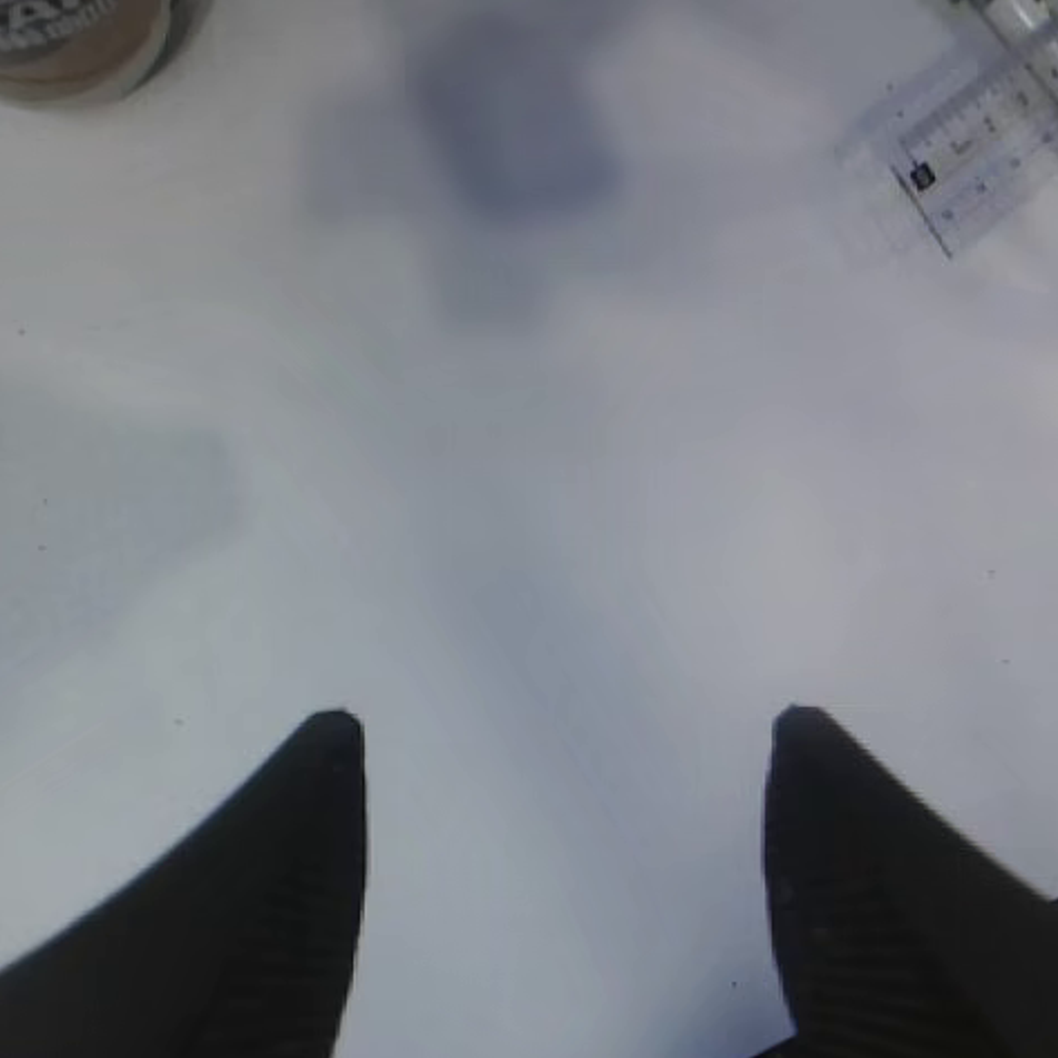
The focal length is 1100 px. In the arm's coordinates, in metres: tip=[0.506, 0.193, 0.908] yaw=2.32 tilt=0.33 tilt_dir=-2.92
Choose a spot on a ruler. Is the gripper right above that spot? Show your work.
Ruler: at (967, 137)
Going straight down, the gripper lands at: (463, 586)
Offset right in the image ≈ 0.120 m
Offset up in the image ≈ 0.106 m
Image right, in the arm's axes = (cos(yaw), sin(yaw)) = (cos(2.32), sin(2.32)) = (-0.681, 0.732)
Image up, in the arm's axes = (-sin(yaw), cos(yaw)) = (-0.732, -0.681)
Move = offset right × image right + offset up × image up = 0.120 × (-0.681, 0.732) + 0.106 × (-0.732, -0.681) = (-0.159, 0.016) m
Goal = tip + move = (0.506, 0.193) + (-0.159, 0.016) = (0.347, 0.209) m
Length of the move = √((-0.159)² + 0.016²) = 0.160 m
Lined up (within 0.02 m)? 0.160 ≥ 0.02, so no
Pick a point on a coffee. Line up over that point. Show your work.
Coffee: at (23, 48)
Going straight down, the gripper lands at: (463, 586)
Offset right in the image ≈ -0.079 m
Offset up in the image ≈ 0.102 m
Image right, in the arm's axes = (cos(yaw), sin(yaw)) = (cos(2.32), sin(2.32)) = (-0.681, 0.732)
Image up, in the arm's axes = (-sin(yaw), cos(yaw)) = (-0.732, -0.681)
Move = offset right × image right + offset up × image up = -0.079 × (-0.681, 0.732) + 0.102 × (-0.732, -0.681) = (-0.021, -0.127) m
Goal = tip + move = (0.506, 0.193) + (-0.021, -0.127) = (0.485, 0.066) m
Length of the move = √((-0.021)² + (-0.127)²) = 0.129 m
Lined up before the move (within 0.02 m)? 0.129 ≥ 0.02, so no
